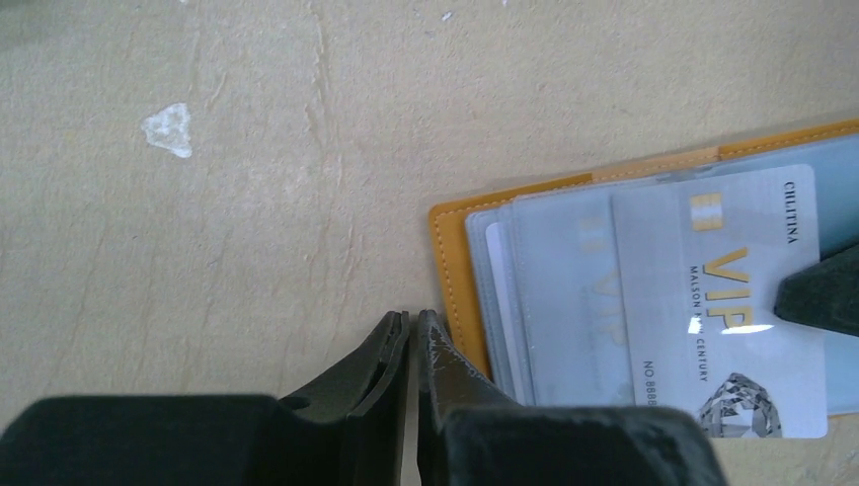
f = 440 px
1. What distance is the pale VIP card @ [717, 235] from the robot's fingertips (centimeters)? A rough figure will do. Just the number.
10
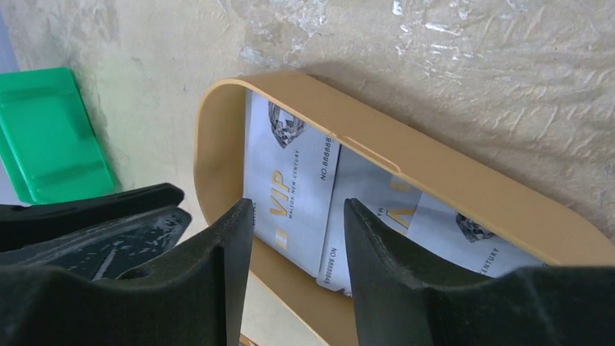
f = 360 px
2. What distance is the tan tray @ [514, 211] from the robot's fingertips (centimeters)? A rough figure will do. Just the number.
8
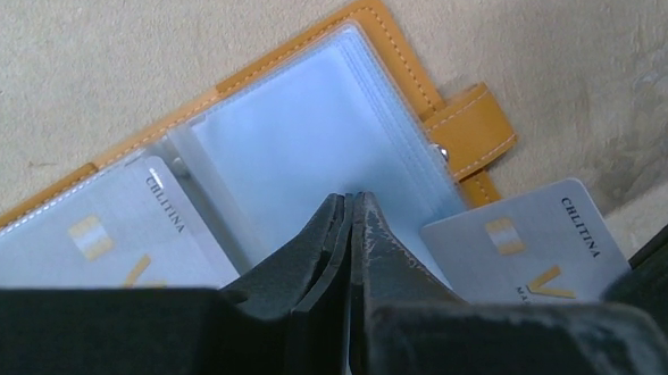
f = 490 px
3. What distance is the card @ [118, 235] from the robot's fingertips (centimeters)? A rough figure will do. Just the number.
7
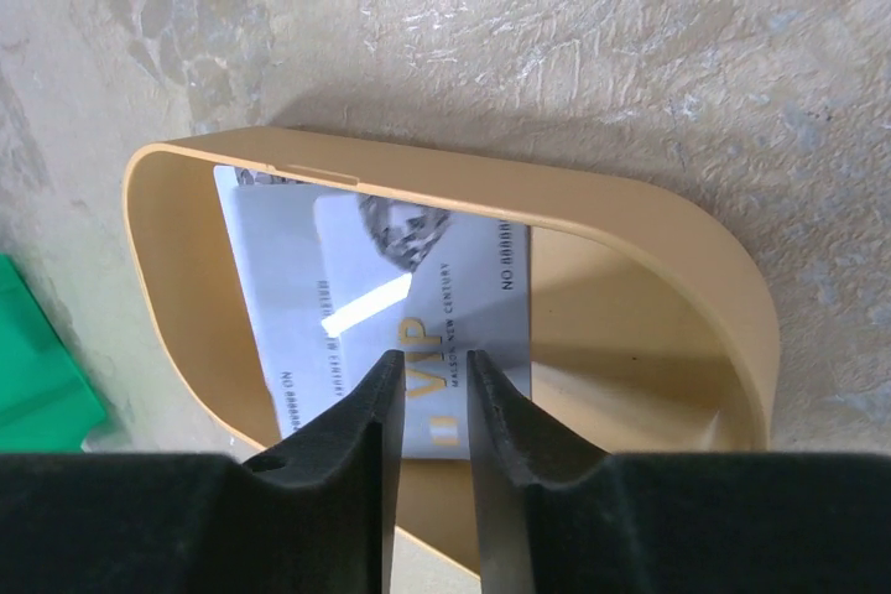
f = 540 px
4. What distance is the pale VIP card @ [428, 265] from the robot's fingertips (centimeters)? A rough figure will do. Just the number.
3
